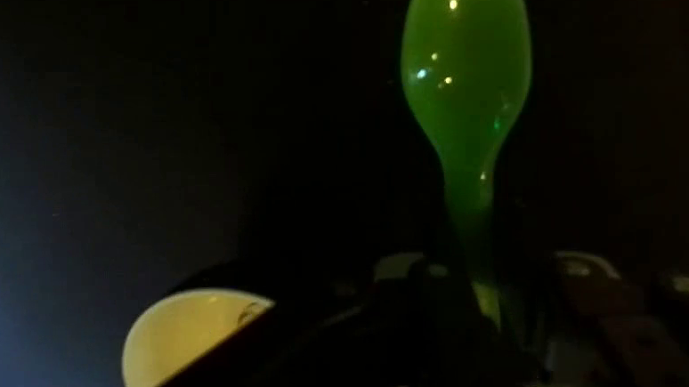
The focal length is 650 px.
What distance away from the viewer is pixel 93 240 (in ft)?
1.188

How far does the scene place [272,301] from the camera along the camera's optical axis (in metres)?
0.250

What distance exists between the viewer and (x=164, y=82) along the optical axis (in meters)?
0.304

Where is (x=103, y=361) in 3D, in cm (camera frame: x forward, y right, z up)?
(40.3, -14.6, -10.2)

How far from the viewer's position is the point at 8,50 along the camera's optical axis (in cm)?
31.9

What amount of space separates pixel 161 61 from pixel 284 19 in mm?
65

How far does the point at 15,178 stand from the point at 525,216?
0.878 feet

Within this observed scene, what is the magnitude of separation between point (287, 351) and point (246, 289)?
0.521 ft

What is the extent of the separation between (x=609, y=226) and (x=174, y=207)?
0.208 m

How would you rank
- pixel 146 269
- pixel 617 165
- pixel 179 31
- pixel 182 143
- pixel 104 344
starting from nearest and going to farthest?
pixel 617 165, pixel 179 31, pixel 182 143, pixel 146 269, pixel 104 344

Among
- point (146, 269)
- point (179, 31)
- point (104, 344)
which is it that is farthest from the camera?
point (104, 344)

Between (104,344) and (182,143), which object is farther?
(104,344)

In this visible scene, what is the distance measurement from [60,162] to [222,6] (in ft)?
0.431

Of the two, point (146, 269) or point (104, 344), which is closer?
point (146, 269)

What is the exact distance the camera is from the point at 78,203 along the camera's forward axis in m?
0.352

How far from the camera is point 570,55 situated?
249 mm

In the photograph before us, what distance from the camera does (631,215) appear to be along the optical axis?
27.0 cm

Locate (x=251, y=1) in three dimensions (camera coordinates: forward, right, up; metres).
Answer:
(0.274, -0.039, 0.081)

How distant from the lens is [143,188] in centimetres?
33.5

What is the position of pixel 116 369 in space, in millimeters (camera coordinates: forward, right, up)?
(404, -139, -107)

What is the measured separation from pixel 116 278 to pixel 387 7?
0.219 metres

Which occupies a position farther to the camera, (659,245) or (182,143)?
(182,143)

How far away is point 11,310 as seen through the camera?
1.335 feet
